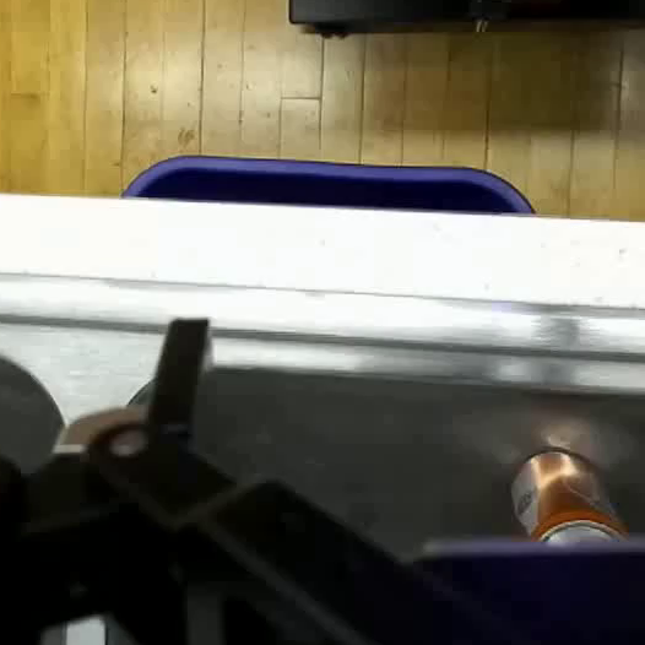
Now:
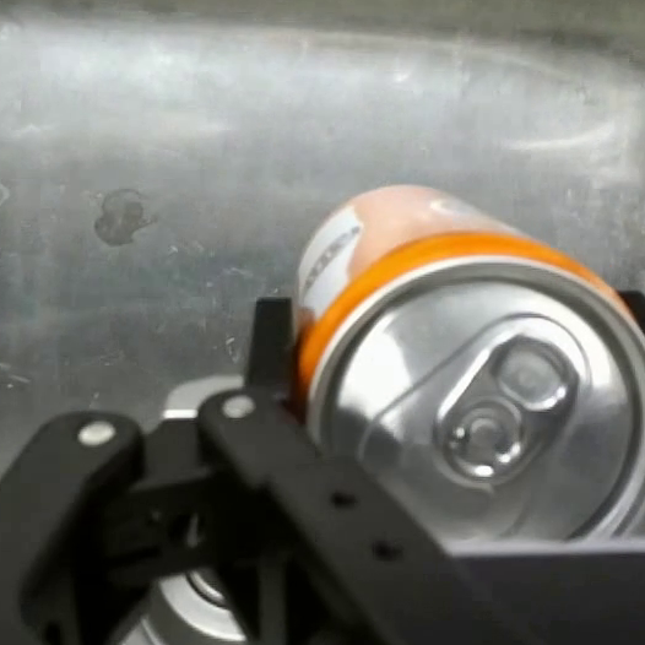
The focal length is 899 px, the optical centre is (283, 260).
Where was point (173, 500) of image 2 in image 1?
on the gripper
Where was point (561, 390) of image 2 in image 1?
out of view
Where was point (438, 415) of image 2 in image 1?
out of view
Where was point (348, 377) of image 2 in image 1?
out of view
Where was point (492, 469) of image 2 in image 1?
out of view
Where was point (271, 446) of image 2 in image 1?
on the gripper
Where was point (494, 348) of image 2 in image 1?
out of view
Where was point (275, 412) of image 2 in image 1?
on the gripper
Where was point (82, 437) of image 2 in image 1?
on the gripper
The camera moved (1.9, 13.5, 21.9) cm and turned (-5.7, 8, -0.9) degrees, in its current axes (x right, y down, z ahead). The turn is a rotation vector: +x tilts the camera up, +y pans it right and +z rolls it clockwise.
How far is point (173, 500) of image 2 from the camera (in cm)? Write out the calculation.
Same point in image 1: it moves with the camera, so can't triangulate
Estimated depth ≈ 11.6 cm
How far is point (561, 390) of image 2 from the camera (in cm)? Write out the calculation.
Same point in image 1: out of view, so can't triangulate
Estimated depth ≈ 14.5 cm
